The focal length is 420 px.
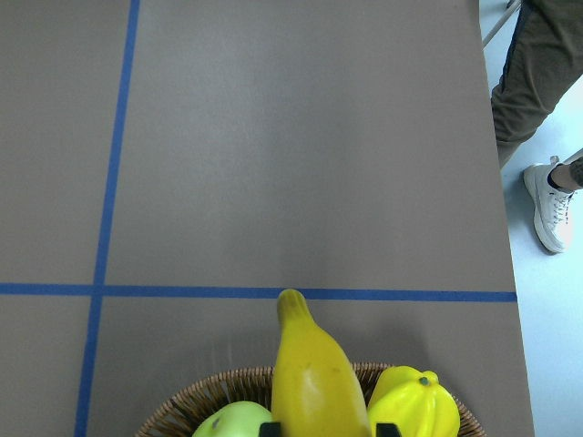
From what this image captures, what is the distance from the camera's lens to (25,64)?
43.6 centimetres

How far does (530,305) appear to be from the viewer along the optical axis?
1291 millimetres

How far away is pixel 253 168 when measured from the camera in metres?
0.427

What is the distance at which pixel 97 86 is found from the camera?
0.436 m

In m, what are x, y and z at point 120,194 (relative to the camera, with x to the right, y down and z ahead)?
(-0.166, -0.022, 0.407)

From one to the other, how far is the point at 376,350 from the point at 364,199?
147 millimetres

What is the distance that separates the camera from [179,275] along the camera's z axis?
39.1cm

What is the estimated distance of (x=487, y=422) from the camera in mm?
380

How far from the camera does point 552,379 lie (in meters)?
1.237

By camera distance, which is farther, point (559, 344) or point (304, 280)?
point (559, 344)

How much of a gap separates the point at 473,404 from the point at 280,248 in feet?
0.748

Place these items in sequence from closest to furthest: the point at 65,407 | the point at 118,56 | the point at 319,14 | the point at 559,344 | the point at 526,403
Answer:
the point at 65,407 → the point at 526,403 → the point at 118,56 → the point at 319,14 → the point at 559,344

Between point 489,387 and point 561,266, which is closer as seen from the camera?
point 489,387

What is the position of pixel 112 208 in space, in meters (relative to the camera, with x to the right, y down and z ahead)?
(-0.172, -0.009, 0.403)

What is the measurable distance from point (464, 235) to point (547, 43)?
0.790 meters

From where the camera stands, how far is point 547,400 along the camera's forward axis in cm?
122.0

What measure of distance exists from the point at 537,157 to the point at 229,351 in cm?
143.1

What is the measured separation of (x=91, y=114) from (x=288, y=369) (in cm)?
37.4

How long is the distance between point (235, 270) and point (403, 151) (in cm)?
21.5

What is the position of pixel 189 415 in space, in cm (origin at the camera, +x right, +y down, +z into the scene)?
(-8.2, 15.9, 33.5)

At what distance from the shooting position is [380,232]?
42.0 centimetres

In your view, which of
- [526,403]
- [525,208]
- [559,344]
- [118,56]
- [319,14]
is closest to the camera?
[526,403]

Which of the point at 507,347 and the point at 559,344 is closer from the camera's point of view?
the point at 507,347
